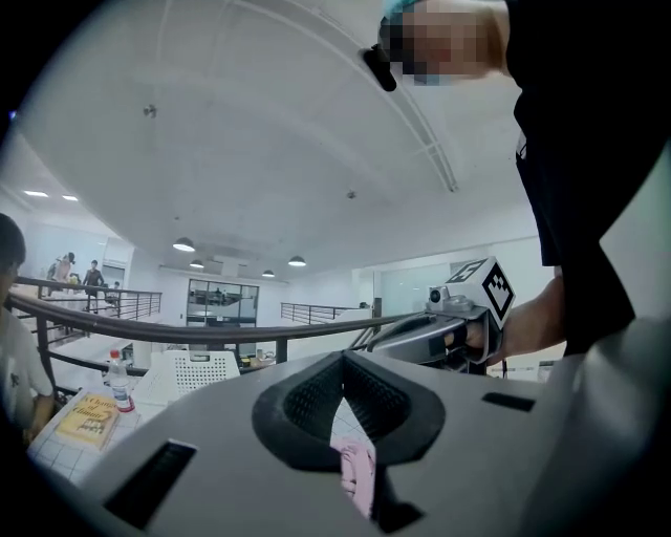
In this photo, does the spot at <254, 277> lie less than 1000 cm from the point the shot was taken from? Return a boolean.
true
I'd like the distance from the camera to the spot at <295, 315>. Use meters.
6.915 m
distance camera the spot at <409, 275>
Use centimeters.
525.3 cm
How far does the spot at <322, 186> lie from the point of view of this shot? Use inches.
126.2 in
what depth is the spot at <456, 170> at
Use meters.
2.150 m
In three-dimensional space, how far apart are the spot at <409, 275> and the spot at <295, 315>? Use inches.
199.5 in
